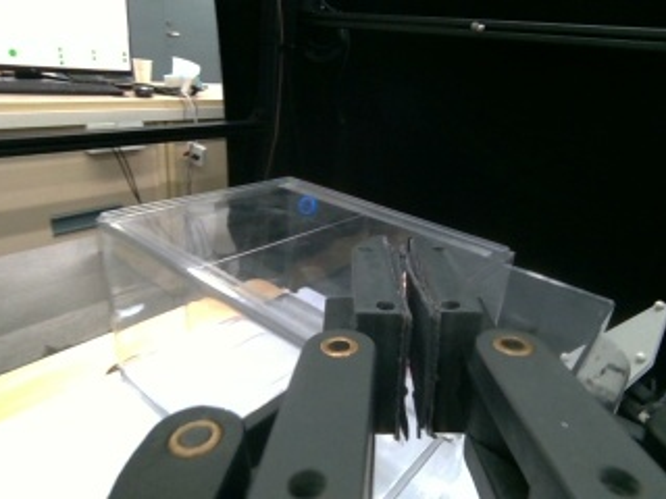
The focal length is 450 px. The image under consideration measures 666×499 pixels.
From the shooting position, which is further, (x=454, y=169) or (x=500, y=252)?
(x=454, y=169)

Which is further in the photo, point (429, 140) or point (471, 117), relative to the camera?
point (429, 140)

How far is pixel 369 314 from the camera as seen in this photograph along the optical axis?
0.079m

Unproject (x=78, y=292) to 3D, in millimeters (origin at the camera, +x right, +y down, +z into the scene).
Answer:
(-1000, 168, 1805)

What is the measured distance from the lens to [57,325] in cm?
158.9

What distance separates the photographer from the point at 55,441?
38.3 centimetres

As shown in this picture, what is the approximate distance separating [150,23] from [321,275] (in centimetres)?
211.3

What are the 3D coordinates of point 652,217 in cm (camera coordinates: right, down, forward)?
(47.8, -4.8, 65.2)

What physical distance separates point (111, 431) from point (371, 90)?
87.5 cm

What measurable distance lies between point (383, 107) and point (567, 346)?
2.808 ft

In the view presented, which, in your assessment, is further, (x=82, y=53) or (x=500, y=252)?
(x=82, y=53)

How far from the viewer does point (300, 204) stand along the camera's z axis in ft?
1.121

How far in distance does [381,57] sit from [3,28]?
4.306 ft

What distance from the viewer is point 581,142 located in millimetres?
706

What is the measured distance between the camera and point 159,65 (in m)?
2.085

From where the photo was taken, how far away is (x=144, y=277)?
0.245m

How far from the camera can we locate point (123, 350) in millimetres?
286

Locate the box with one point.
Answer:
(221, 258)
